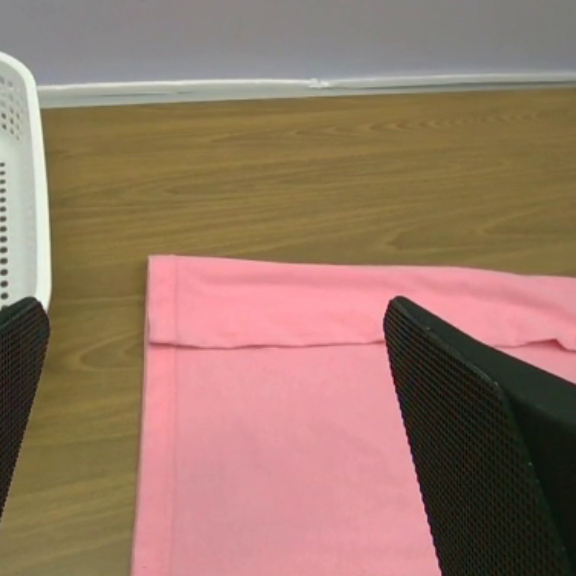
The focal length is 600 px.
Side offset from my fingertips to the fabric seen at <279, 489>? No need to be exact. 3 centimetres to the right, more or less.
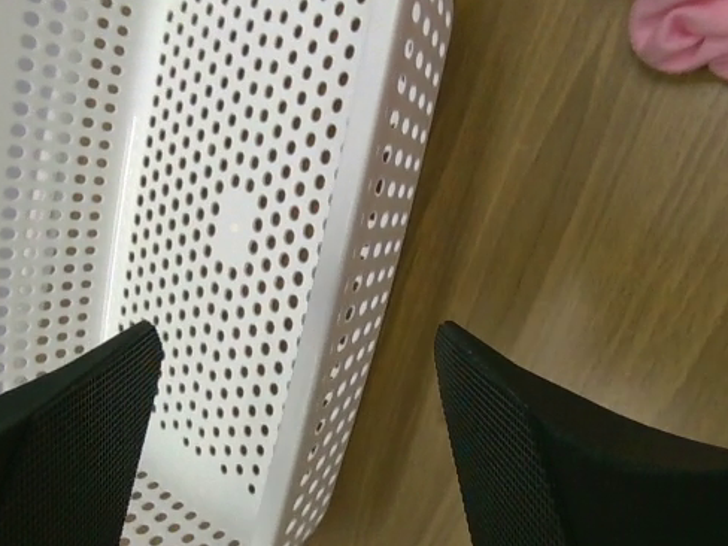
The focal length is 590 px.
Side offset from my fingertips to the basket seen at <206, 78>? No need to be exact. 6 centimetres to the left, more or less.
